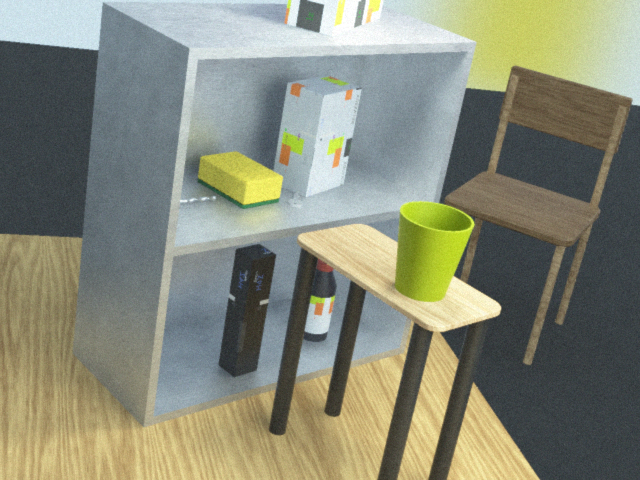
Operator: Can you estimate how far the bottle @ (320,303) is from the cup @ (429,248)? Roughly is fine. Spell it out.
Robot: Forty-eight centimetres
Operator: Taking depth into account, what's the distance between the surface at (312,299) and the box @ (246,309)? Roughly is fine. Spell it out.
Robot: Eighteen centimetres
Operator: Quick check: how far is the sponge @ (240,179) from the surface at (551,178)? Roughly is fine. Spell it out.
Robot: Four hundred two centimetres
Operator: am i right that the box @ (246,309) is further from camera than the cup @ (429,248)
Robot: Yes
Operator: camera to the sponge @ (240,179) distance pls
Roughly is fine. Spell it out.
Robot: One hundred forty-five centimetres
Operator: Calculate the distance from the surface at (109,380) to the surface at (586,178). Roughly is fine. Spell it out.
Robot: Four hundred twenty-seven centimetres
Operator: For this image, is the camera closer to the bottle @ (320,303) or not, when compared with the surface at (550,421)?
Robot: Yes
